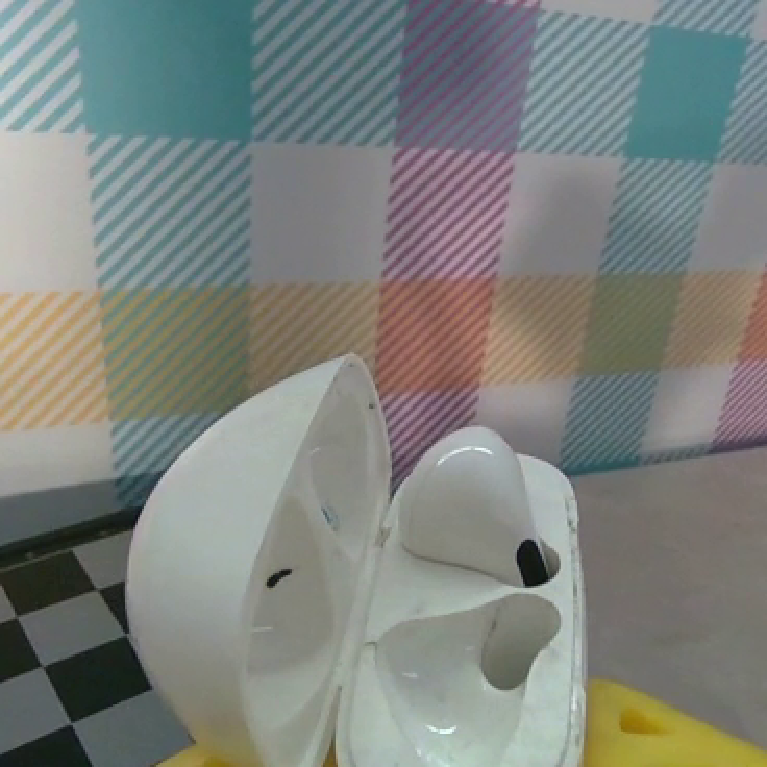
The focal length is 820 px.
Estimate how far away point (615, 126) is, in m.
0.570
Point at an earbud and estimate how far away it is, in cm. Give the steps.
Position in the image: (467, 517)
Edges: (443, 438), (479, 569)
Span in the image = √((479 − 443)² + (569 − 438)²) = 136 px
True span ≈ 1.3 cm
Distance from the camera = focal length × true span / span in the image = 820 × 1.3 / 136 = 7.8 cm
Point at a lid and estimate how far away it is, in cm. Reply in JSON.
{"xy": [259, 524], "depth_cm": 6.2}
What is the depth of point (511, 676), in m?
0.076
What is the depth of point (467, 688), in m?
0.069
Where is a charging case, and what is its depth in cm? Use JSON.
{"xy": [292, 632], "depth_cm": 6.6}
